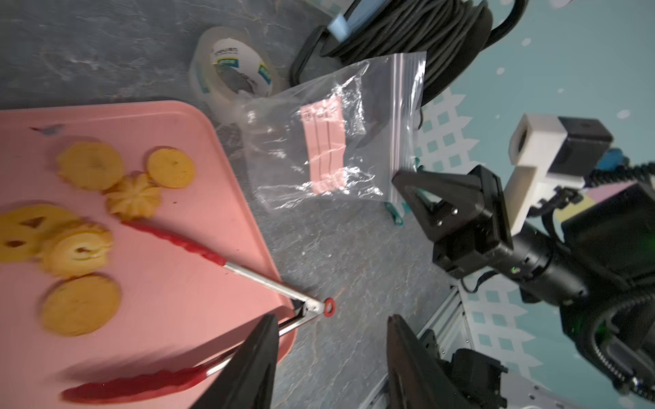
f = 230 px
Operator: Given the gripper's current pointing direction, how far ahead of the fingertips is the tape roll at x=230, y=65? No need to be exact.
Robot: ~303 mm.
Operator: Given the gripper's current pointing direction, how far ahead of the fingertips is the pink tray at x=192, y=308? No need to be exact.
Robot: ~98 mm.
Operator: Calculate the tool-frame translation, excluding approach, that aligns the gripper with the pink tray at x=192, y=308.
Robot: Left: 140 mm, down: 111 mm.
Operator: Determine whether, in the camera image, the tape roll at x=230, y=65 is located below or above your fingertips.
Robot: Above.
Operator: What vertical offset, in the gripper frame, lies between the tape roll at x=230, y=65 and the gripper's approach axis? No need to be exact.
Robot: Up: 99 mm.
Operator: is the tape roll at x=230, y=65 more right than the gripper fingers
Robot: No.
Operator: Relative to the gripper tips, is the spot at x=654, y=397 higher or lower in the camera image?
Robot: Lower.
